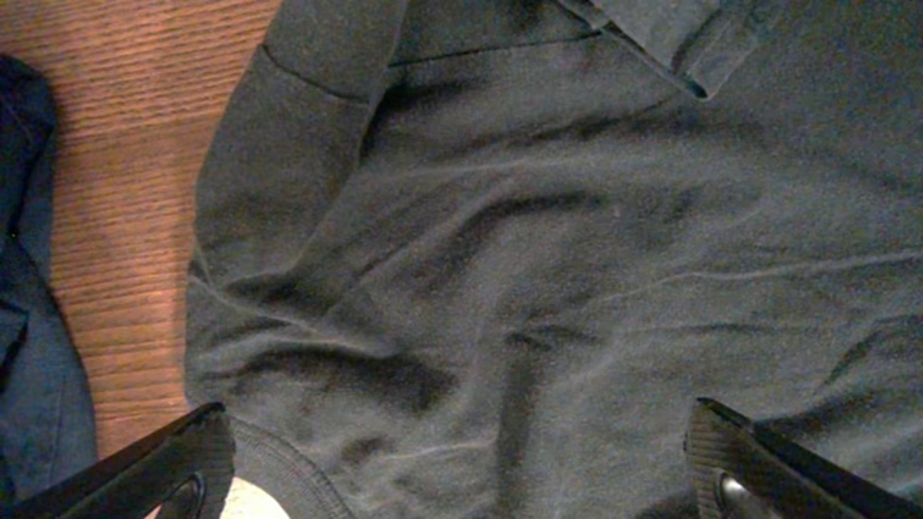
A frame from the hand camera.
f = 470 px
<question>Is the fingertip distance to the dark garment seen at (46, 405) shorter than 30 cm?</question>
<answer>Yes.</answer>
<question>Is the grey garment seen at (530, 250) still farther away than 3 cm along the line the tool tip is pointing?</question>
<answer>Yes.</answer>
<question>how much sideways and how much vertical for the gripper to target the grey garment seen at (530, 250)
(in centimetres)</question>
<answer>Right: 2.4 cm; up: 0.4 cm.</answer>
